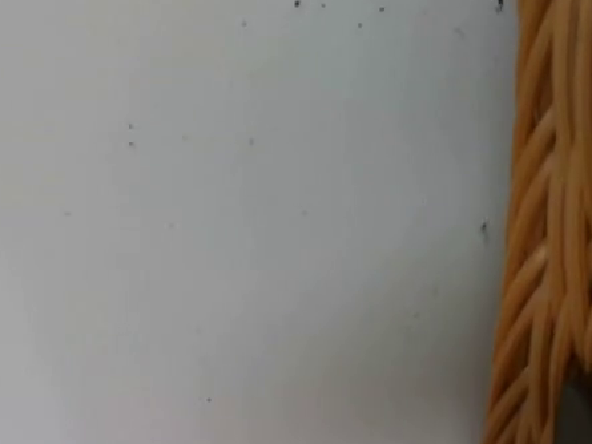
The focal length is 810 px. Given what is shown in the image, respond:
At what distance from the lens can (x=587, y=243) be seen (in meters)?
0.131

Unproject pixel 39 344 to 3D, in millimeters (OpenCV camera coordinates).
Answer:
(-48, 23, 158)

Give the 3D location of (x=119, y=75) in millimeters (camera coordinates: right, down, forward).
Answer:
(-32, -27, 151)

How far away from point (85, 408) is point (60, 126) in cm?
5.6

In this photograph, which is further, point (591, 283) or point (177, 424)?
point (177, 424)

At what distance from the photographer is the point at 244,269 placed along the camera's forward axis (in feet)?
0.554

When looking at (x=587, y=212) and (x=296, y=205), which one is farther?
(x=296, y=205)

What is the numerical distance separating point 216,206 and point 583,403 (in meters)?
0.083

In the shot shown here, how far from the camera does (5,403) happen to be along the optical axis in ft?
0.516

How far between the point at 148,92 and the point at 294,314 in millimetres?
57

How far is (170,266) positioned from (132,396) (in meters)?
0.028

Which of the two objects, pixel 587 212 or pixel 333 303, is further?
pixel 333 303

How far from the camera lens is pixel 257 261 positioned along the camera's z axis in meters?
0.170

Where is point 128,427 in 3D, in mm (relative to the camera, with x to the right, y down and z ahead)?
(-34, 41, 169)

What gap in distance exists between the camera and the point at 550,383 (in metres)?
0.142

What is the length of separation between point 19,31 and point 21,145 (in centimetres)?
2.0

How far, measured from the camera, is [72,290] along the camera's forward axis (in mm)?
158

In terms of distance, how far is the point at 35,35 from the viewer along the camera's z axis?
0.481 feet

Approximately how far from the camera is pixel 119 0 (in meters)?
0.148

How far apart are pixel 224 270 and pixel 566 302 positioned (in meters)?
0.068

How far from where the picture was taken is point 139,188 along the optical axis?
6.18 inches
